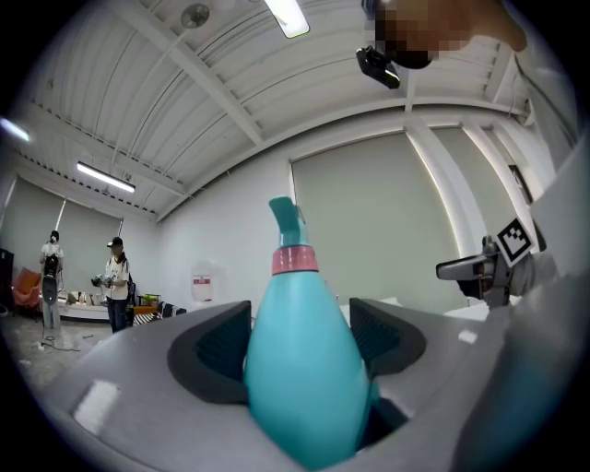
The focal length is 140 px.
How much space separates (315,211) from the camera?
4.647ft

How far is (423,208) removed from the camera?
39.85 inches

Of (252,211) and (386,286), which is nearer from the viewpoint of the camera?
(386,286)

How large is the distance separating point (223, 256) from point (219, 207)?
0.747 m

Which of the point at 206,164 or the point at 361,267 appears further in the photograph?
the point at 206,164

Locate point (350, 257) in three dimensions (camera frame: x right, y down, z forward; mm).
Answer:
(479, 209, 1182)

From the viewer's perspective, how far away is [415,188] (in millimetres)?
1076

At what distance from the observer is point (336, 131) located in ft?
4.508

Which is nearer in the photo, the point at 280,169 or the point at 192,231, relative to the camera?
the point at 280,169

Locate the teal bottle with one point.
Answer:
(300,351)

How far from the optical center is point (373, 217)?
1.186 m

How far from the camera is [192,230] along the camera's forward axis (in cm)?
205.5

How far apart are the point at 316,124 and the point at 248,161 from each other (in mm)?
1087

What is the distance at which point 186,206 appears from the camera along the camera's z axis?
93.84 inches

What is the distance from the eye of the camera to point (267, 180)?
1.585m

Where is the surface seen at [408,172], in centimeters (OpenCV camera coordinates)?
(114.5, -63.0, 112.8)

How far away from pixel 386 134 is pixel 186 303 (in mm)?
3665

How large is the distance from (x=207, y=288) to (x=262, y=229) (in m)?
0.957
